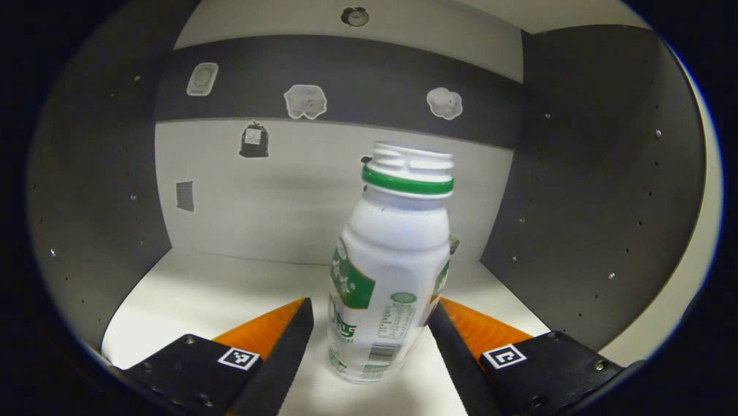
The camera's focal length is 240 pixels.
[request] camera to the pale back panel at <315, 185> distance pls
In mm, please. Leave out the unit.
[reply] 253
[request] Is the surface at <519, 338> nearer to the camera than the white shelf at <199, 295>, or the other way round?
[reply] surface at <519, 338>
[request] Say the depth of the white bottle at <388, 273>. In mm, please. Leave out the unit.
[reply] 82
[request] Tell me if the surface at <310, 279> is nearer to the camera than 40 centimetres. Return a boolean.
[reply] True
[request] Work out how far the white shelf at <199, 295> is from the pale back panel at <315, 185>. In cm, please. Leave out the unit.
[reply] 20
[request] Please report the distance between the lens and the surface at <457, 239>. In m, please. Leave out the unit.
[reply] 0.32
